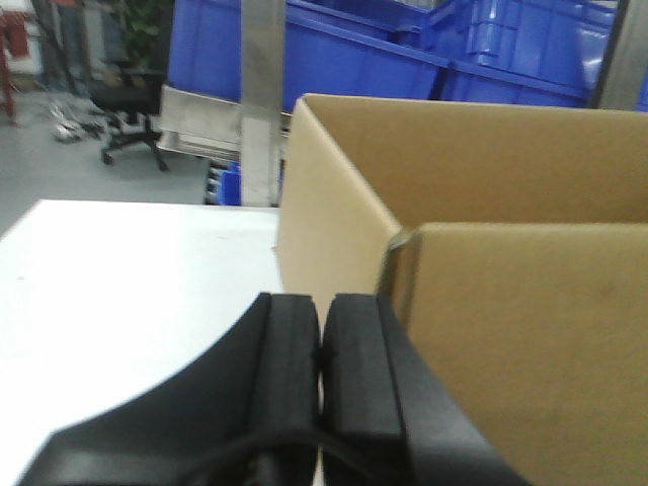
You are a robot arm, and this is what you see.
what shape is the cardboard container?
rectangular, with an open top
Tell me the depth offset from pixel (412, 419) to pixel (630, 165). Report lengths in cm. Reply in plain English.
By about 42.9 centimetres.
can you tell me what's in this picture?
a black gripper points at an open cardboard box on a white surface, with blue plastic bins and an office chair in the background.
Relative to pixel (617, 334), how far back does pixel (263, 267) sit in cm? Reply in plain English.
by 41.1 centimetres
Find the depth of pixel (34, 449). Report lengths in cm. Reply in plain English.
It's about 36.1 centimetres away.
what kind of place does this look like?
it looks like a workshop or storage area with a white tabletop in front.
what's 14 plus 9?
23
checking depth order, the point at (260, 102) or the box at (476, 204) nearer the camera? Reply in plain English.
It looks like the box is nearer.
